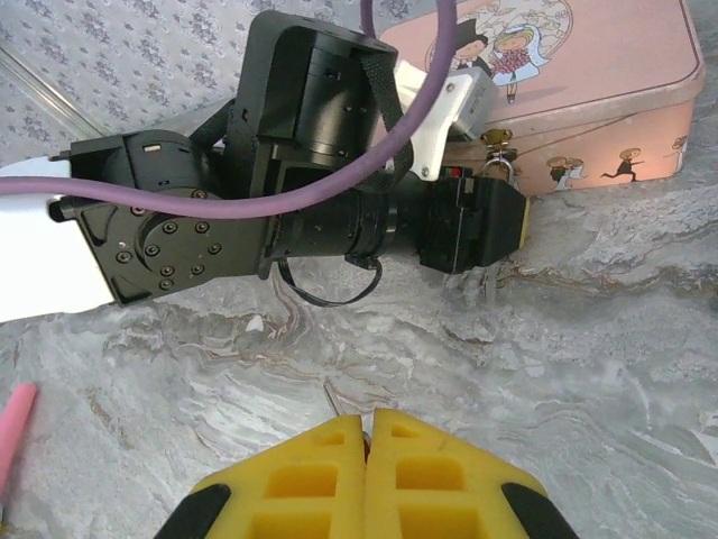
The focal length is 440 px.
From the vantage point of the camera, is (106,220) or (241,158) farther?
(241,158)

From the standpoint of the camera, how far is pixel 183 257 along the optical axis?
19.8 cm

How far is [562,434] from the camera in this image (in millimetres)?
265

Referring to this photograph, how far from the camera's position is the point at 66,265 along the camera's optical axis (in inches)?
7.13

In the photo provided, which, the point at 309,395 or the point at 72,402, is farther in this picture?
the point at 72,402

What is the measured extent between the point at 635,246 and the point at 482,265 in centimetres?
11.2

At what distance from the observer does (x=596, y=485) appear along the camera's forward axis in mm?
245

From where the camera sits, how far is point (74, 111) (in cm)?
83.4

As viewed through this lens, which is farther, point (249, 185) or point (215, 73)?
point (215, 73)

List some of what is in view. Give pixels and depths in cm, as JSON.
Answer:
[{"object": "counter", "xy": [583, 371], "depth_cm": 27.8}, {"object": "pink tin", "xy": [606, 101], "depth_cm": 27.2}]

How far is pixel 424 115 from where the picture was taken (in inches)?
6.54

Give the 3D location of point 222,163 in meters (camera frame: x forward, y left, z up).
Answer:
(0.228, 0.072, 0.056)

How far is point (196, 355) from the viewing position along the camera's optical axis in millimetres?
440

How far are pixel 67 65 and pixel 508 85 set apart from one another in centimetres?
79.6

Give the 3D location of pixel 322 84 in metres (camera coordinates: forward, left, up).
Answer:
(0.191, 0.017, 0.081)

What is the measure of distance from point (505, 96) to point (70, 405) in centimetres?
53.9

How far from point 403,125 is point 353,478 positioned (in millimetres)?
134

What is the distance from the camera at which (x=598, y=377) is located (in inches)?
10.73
